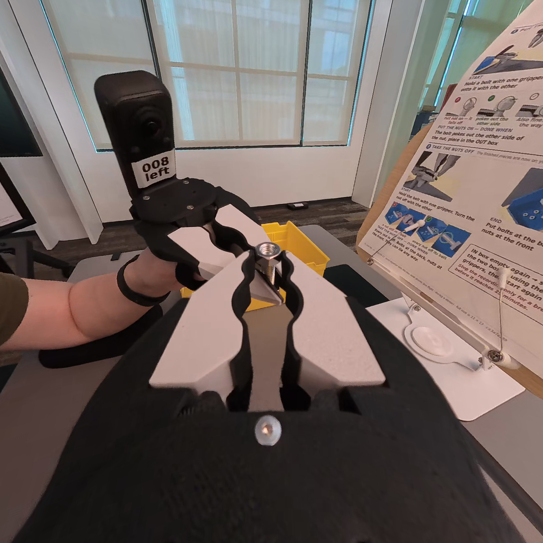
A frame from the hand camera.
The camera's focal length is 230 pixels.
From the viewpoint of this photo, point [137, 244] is 87.8 inches away.
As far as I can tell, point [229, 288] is 3.9 inches from the camera.
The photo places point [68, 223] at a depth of 87.4 inches.
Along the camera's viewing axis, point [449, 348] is 15.5 inches out.
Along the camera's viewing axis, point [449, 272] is 11.5 inches out.
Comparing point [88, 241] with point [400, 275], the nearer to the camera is point [400, 275].
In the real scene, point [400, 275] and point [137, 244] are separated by 95.7 inches, point to point.
